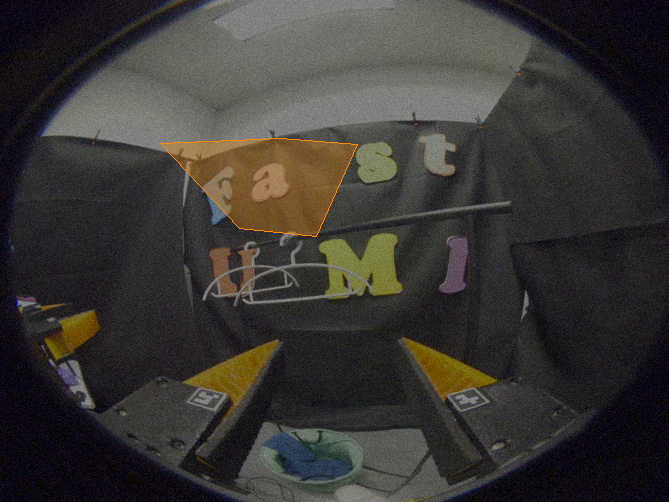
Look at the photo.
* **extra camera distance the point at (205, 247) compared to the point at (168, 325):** 25.9 cm
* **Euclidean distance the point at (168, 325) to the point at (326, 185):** 119.3 cm
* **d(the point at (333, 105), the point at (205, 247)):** 142.7 cm
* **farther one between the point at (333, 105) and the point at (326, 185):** the point at (333, 105)
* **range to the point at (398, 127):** 101.7 cm
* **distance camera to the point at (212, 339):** 107.2 cm
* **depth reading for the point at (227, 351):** 105.4 cm
